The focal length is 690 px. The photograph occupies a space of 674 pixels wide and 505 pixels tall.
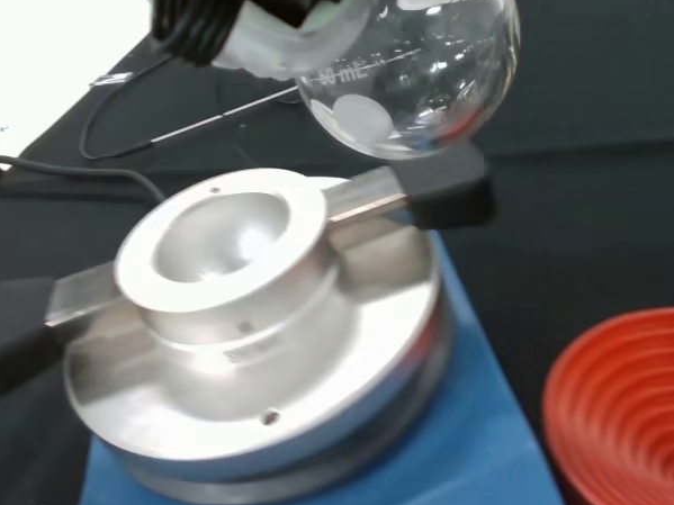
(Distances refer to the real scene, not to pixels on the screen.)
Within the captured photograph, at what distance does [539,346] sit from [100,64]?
0.634m

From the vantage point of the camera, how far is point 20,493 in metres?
0.340

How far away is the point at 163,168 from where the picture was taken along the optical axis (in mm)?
553

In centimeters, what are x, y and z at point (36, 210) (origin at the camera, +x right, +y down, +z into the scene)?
(-24.0, -3.3, 55.5)

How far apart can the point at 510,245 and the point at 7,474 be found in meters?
0.287

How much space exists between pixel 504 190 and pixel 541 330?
0.115m

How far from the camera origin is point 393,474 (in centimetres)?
22.3

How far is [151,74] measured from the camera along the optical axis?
2.335ft

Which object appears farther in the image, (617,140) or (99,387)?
(617,140)

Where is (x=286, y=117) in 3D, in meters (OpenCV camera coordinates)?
(-0.041, -0.111, 0.563)

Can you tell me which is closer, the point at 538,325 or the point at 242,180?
the point at 242,180

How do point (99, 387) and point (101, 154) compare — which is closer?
point (99, 387)

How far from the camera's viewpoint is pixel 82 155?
0.610m

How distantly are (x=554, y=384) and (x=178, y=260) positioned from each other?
14.3cm

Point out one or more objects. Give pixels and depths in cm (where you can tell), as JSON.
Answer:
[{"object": "heater", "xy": [251, 348], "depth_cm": 22.5}, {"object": "red ribbed ring", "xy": [632, 416]}, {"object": "flask", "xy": [414, 73]}]

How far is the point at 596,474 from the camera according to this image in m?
0.230

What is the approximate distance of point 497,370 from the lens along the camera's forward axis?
244 millimetres

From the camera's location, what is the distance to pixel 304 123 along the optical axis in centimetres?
54.8
